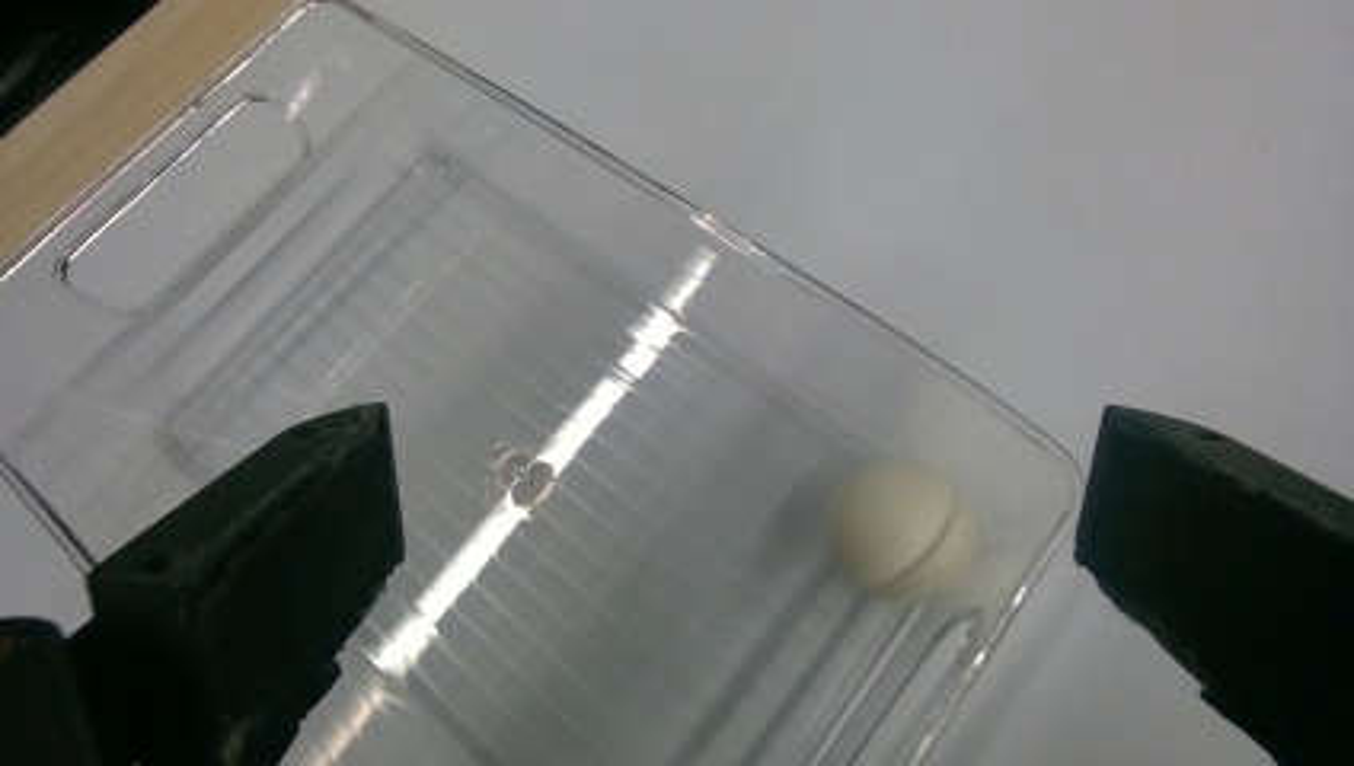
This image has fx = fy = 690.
I'm wondering whether the white ball is less wide than 0.76 inches. Yes or no? no
What's the depth to the white ball in inches? approx. 6.9 inches
